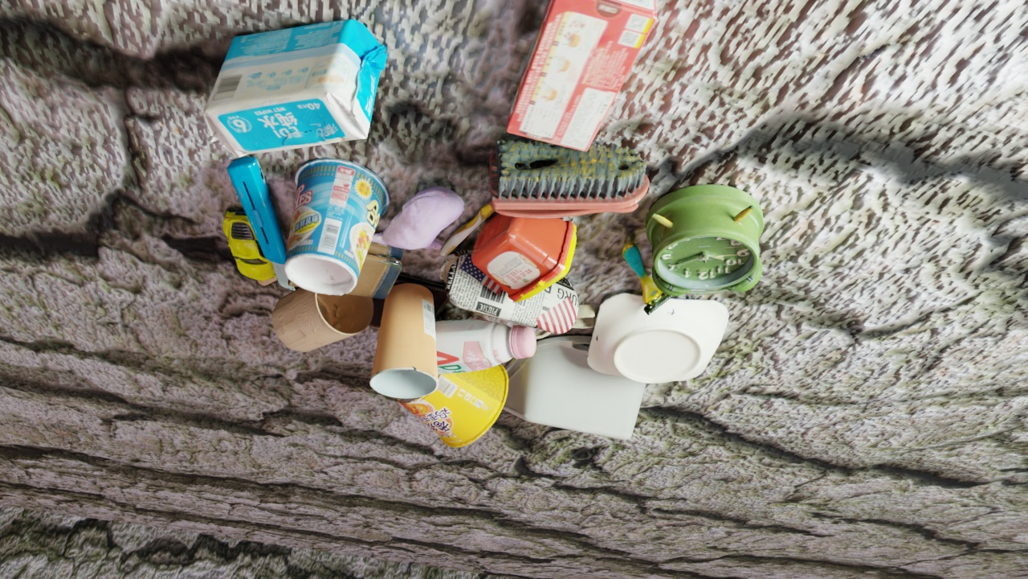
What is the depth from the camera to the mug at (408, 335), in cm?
87.6
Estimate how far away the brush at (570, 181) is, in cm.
67.5
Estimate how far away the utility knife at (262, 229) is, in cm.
79.8
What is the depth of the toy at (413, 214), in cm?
76.9
